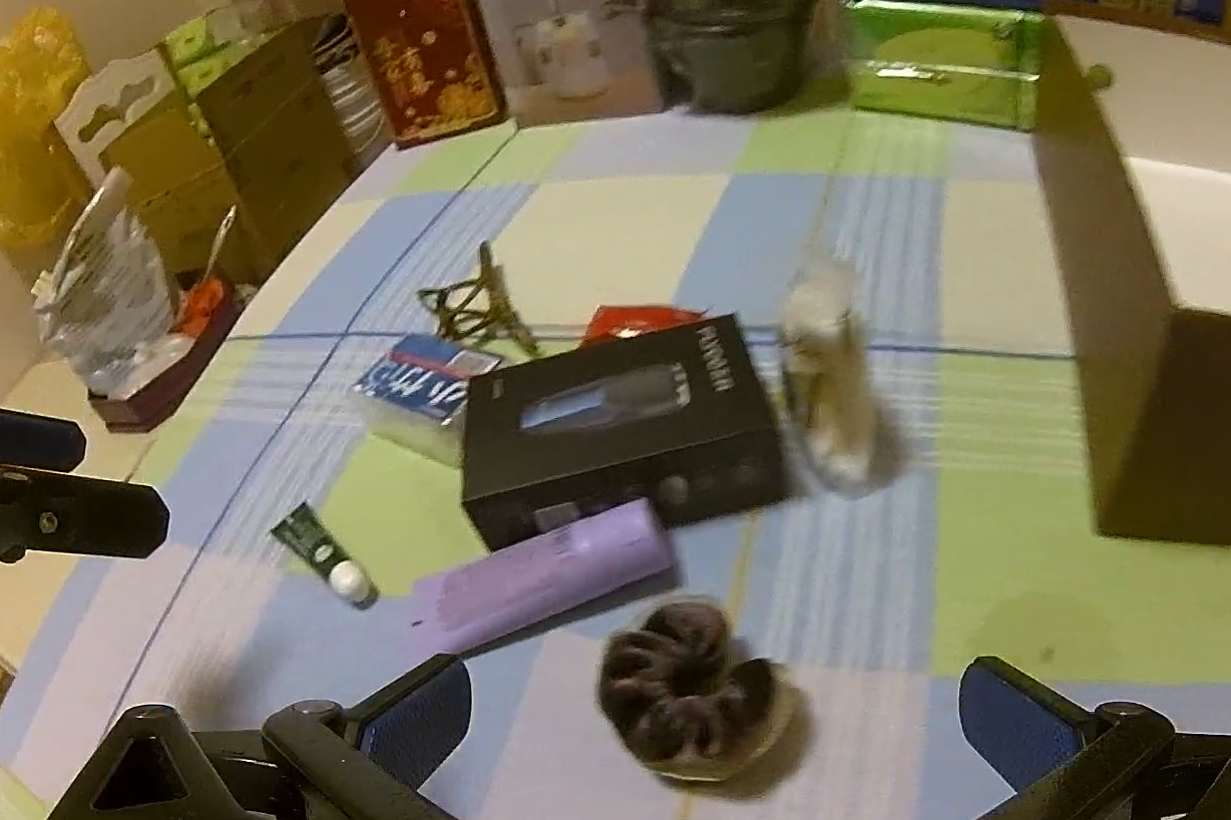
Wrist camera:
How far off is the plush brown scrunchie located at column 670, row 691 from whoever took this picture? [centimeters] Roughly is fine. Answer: From the lens, the plush brown scrunchie located at column 670, row 691 is about 23 centimeters away.
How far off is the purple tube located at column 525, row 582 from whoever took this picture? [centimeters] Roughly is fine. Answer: From the lens, the purple tube located at column 525, row 582 is about 28 centimeters away.
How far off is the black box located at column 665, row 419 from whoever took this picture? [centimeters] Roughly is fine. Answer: From the lens, the black box located at column 665, row 419 is about 29 centimeters away.
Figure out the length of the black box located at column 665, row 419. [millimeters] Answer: At its longest, the black box located at column 665, row 419 measures roughly 124 millimeters.
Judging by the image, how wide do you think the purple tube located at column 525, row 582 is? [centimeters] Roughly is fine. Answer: The real-world width of the purple tube located at column 525, row 582 is close to 3 centimeters.
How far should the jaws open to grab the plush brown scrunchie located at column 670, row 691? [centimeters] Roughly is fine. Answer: In reality, the plush brown scrunchie located at column 670, row 691 is 4 centimeters wide.
